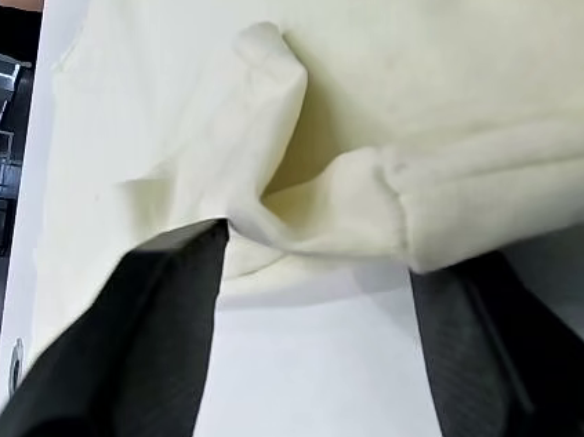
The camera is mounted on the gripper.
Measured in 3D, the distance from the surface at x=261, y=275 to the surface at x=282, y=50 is seven centimetres.
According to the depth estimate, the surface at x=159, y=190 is twenty-one centimetres from the camera.
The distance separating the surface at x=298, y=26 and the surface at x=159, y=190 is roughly eleven centimetres.
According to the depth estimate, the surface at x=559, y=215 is six centimetres from the camera.
